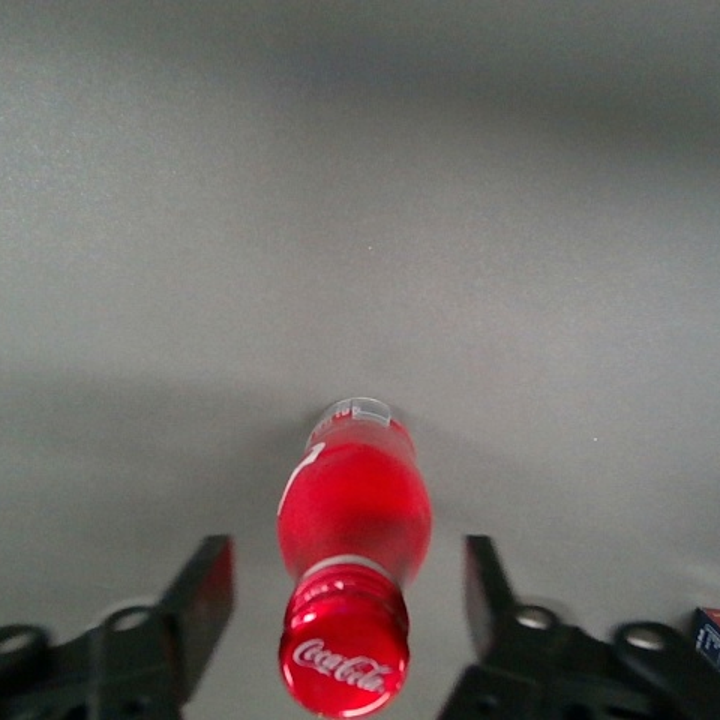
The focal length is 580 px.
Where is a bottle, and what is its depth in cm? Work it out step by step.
Position in the image: (356, 503)
Edges: (284, 558), (423, 558)
Size in pixels = 423 - 284 = 139 px
True size ≈ 4.3 cm
Depth = focal length × true size / size in pixels = 580 × 4.3 / 139 = 17.9 cm
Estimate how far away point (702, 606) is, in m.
0.31
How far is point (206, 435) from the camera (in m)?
0.29
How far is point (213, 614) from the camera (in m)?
0.13
